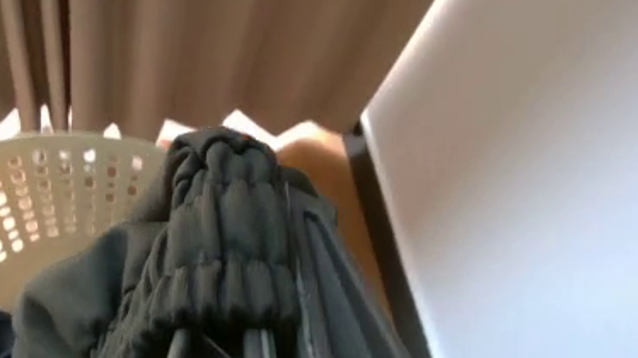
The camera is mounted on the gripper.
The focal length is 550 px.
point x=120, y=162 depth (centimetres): 79.1
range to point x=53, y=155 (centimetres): 75.0
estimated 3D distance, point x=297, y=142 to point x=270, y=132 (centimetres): 10.4
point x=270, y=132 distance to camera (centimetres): 120.9
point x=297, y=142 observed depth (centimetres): 129.5
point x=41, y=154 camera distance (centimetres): 73.8
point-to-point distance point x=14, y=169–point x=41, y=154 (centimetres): 4.4
